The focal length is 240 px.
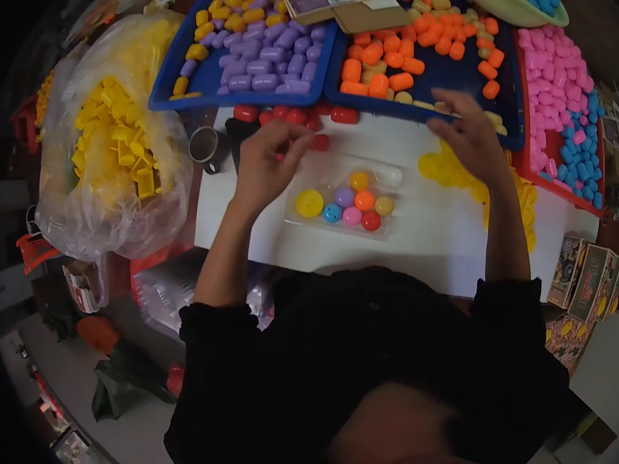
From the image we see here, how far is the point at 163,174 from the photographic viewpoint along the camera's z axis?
0.412m

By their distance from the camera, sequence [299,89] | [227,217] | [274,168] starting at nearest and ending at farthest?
[274,168]
[227,217]
[299,89]

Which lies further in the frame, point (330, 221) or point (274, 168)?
point (330, 221)

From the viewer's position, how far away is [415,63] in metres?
0.329

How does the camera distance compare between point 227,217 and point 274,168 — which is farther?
point 227,217

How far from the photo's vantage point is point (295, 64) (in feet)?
1.192

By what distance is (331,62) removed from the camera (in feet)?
1.019

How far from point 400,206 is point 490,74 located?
372 mm

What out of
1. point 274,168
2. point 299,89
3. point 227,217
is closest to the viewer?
point 274,168

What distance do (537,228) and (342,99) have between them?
52.4cm

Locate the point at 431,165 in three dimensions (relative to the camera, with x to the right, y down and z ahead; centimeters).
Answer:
(21.2, -12.0, 36.7)

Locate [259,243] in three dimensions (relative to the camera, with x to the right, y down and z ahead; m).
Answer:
(-0.092, 0.021, 0.429)

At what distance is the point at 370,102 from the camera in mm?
348

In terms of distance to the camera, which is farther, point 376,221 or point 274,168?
point 376,221

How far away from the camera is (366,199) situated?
36.4 cm

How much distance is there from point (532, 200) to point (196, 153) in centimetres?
66.6

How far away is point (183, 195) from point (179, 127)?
0.138 meters

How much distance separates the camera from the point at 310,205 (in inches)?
14.13

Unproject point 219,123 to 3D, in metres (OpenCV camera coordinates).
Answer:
(-0.188, -0.215, 0.420)

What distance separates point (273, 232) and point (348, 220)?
0.440 ft

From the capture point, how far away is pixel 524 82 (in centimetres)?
25.2

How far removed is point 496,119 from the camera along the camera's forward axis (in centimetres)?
31.7

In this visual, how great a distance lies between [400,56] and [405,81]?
0.170 feet
